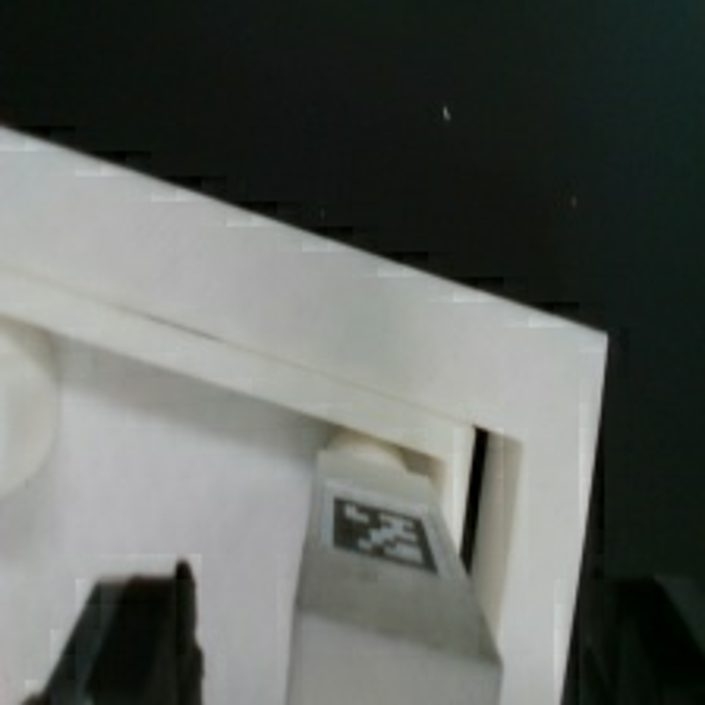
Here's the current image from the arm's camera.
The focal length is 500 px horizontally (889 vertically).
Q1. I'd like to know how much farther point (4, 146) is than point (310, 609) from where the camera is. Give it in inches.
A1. 2.1 inches

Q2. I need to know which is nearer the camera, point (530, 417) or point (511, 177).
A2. Point (530, 417)

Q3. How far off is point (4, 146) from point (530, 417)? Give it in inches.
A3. 5.6 inches

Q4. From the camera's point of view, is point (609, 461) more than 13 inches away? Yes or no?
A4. No

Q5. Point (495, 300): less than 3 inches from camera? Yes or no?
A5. No

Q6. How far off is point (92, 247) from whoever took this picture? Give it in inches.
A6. 5.0 inches

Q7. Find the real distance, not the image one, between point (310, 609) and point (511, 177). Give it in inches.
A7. 4.5 inches

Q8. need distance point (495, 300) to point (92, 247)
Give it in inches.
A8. 4.1 inches

